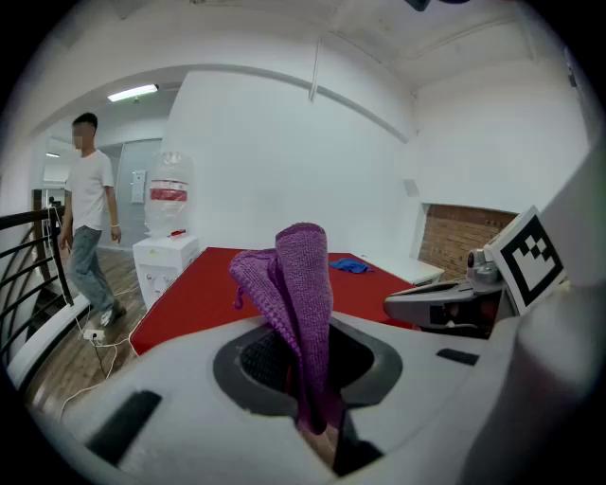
farther of pixel <428, 316> and pixel <392, 131> - Pixel <392, 131>
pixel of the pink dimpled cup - Not found
pixel <244, 183> camera distance - 893 mm
farther of pixel <231, 234> and the purple cloth - Pixel <231, 234>
